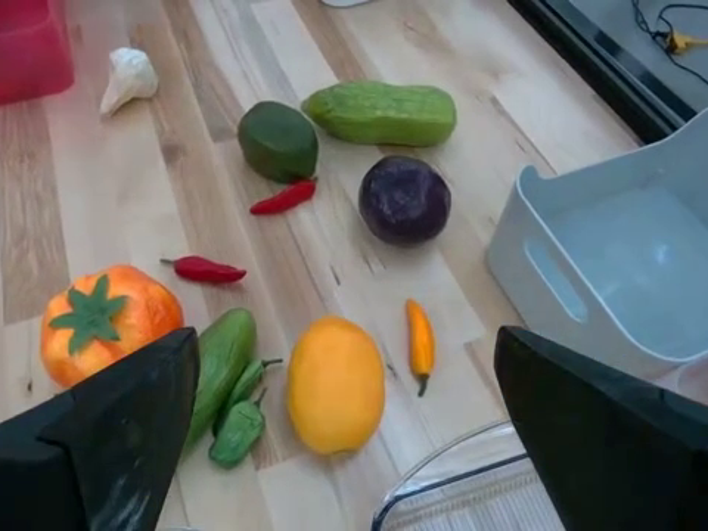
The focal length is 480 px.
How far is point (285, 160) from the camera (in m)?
0.362
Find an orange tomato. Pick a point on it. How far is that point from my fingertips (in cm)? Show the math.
Where the fingertips would meet: at (353, 349), depth ≈ 10.9 cm
Orange tomato: at (115, 311), depth ≈ 26.4 cm
Forward = object depth − fingertip depth = 26.4 − 10.9 = 15.5 cm
Right of the fingertips ≈ -11.6 cm
Down from the fingertips ≈ 0.6 cm
Total distance = √(forward² + right² + down²) = √(15.5² + (-11.6)² + 0.6²) = 19.4 cm
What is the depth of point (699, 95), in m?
1.758
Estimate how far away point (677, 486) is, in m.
0.061
